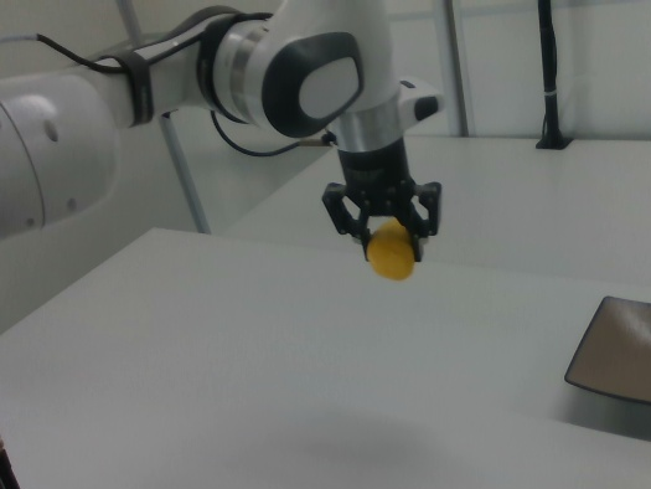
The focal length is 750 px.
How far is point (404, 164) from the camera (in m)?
0.829
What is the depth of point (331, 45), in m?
0.675
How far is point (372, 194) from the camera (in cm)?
86.1
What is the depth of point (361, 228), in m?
0.900
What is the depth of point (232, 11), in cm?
74.3
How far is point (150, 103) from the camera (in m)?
0.691
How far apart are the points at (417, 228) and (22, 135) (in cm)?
46.5
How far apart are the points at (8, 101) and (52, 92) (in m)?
0.031
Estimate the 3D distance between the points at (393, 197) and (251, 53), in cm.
24.8
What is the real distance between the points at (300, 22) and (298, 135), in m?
0.099
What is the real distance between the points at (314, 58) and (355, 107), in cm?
9.6
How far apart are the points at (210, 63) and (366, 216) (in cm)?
25.7
